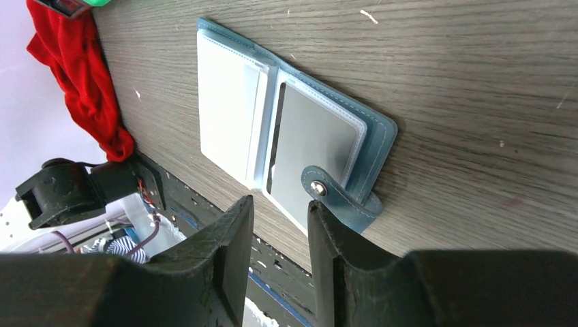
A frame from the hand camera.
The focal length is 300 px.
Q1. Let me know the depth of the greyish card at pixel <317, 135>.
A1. about 15.3 cm

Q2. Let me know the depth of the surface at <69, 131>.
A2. about 65.5 cm

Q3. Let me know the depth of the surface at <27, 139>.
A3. about 61.2 cm

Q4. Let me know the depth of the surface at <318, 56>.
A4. about 14.5 cm

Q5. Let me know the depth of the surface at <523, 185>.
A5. about 10.1 cm

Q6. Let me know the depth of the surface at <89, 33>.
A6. about 39.0 cm

